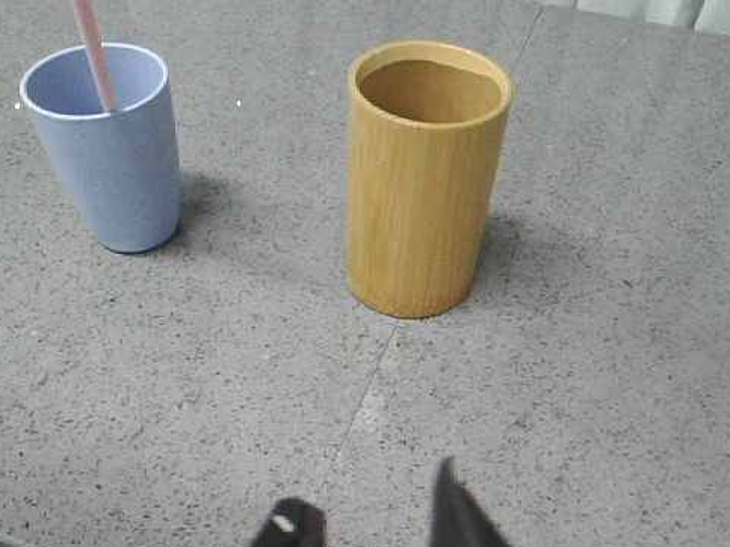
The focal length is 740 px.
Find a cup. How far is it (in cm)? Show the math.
Pixel: (109, 147)
Edges: (56, 172), (173, 118)
Size in pixels = √((173 - 56)² + (172 - 118)²) = 129 px
Actual size ≈ 7.2 cm
Distance from the camera = focal length · actual size / size in pixels = 740 · 7.2 / 129 = 41.3 cm
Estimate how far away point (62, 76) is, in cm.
43.1
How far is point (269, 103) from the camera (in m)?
0.59
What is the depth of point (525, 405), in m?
0.40
